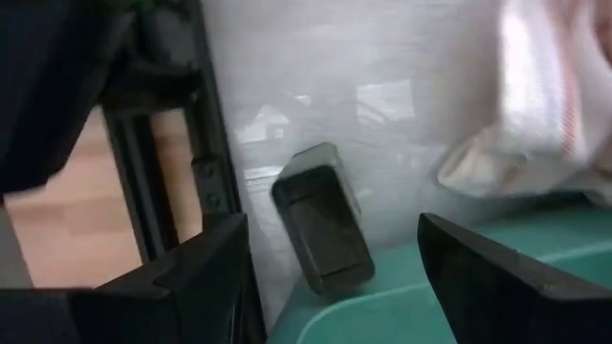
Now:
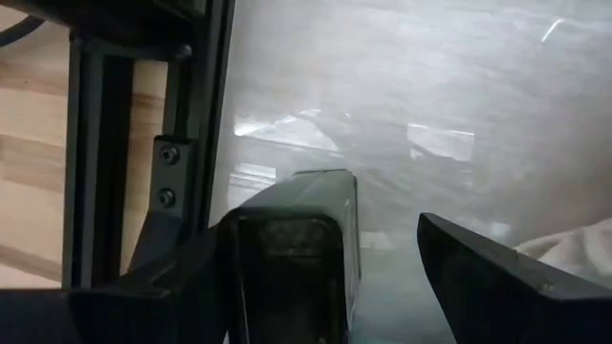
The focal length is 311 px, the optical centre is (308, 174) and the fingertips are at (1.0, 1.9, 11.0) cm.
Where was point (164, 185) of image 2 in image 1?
[209, 193]
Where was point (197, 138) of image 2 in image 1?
[220, 153]
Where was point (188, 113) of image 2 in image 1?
[208, 137]
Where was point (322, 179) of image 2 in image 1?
[313, 152]
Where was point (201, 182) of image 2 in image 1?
[230, 182]
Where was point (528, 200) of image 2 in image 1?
[450, 124]
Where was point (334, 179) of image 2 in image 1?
[320, 149]
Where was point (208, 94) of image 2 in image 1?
[216, 119]
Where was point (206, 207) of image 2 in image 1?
[238, 201]
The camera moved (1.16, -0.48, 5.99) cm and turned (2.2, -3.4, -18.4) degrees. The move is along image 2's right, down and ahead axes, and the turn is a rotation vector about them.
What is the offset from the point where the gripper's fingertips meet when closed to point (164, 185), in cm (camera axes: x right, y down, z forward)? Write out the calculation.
Same point in image 1: (209, 193)
Lens distortion: small
Without the rotation = (209, 193) rotated by (-2.2, 3.4, 18.4) degrees = (226, 176)
Shift in x = 226 - 164 = 62 px
Pixels from centre = 226 - 308 = -82 px
Depth = (focal length * move right - pixels from centre * move ahead) / shift = (311 * 1.16 - (-82) * 5.99) / 62 = (360.76 - (-491.18)) / 62 = 851.94 / 62 = 13.7 cm
Right of the camera = (x - centre x) * depth / focal length = (164 - 308) * 13.7 / 311 = -6.3 cm
Down from the camera = (y - centre y) * depth / focal length = (185 - 174) * 13.7 / 311 = 0.5 cm
Offset = (right, down, depth) - fingertips = (-6.3, 0.5, 13.7) - (1.0, 1.9, 11.0) = (-7.3, -1.4, 2.7) cm
Would the fingertips close on that exact spot? no
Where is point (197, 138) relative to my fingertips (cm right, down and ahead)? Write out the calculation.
Same point in image 1: (220, 153)
Lens distortion: small
Without the rotation = (220, 153) rotated by (-2.2, 3.4, 18.4) degrees = (249, 142)
Shift in x = 249 - 197 = 52 px
Pixels from centre = 249 - 308 = -59 px
Depth = (focal length * move right - pixels from centre * move ahead) / shift = (311 * 1.16 - (-59) * 5.99) / 52 = (360.76 - (-353.41)) / 52 = 714.17 / 52 = 13.7 cm
Right of the camera = (x - centre x) * depth / focal length = (197 - 308) * 13.7 / 311 = -4.9 cm
Down from the camera = (y - centre y) * depth / focal length = (138 - 174) * 13.7 / 311 = -1.6 cm
Offset = (right, down, depth) - fingertips = (-4.9, -1.6, 13.7) - (1.0, 1.9, 11.0) = (-5.9, -3.5, 2.7) cm
Would the fingertips close on that exact spot? no
